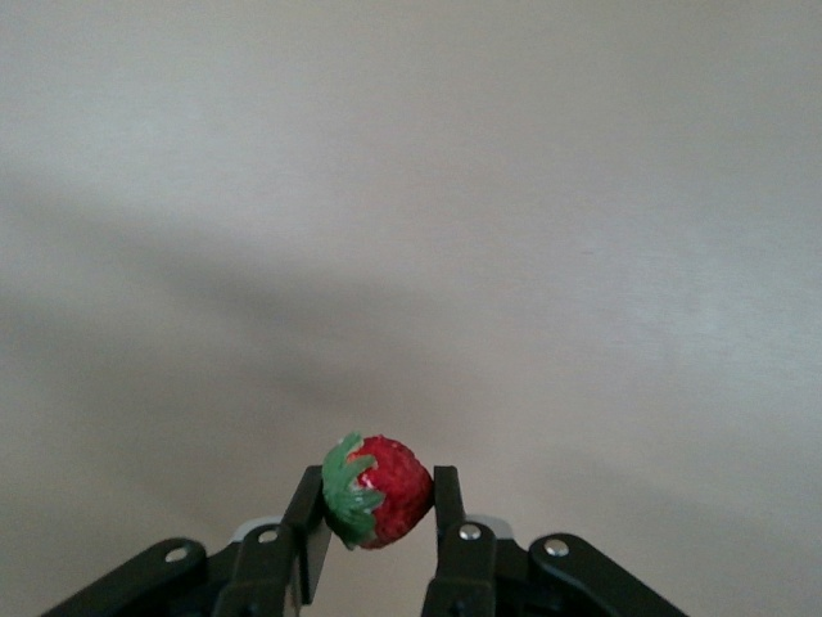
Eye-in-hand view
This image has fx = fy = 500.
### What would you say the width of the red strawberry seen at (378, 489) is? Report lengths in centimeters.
3.1 centimeters

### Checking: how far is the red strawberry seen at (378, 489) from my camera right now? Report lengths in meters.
0.137 meters

